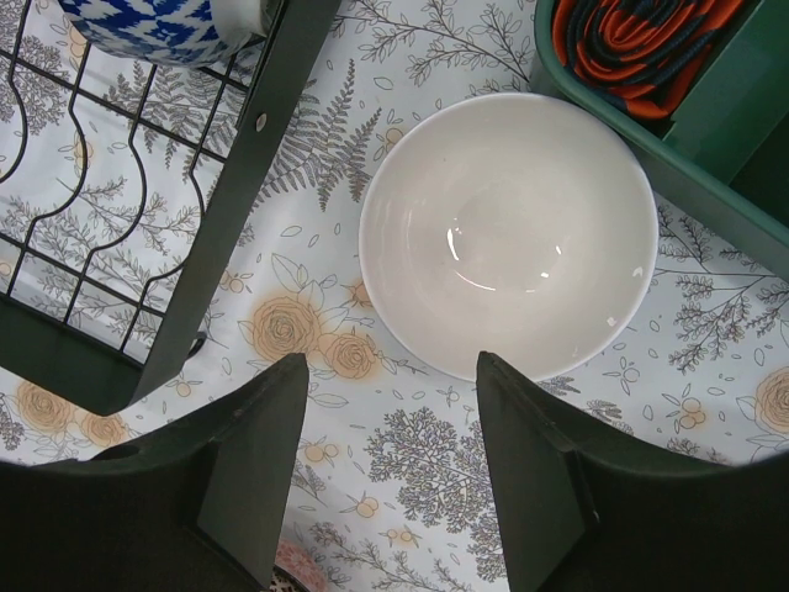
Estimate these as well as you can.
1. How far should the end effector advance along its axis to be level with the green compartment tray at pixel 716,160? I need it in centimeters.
12.1 centimeters along the approach axis.
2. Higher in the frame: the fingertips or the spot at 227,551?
The fingertips are higher in the frame.
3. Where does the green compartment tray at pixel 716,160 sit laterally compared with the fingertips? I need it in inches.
Something like 6.2 inches to the right.
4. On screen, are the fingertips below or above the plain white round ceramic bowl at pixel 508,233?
In the picture, the fingertips are below the plain white round ceramic bowl at pixel 508,233.
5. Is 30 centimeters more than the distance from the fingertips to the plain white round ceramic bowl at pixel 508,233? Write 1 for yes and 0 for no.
1
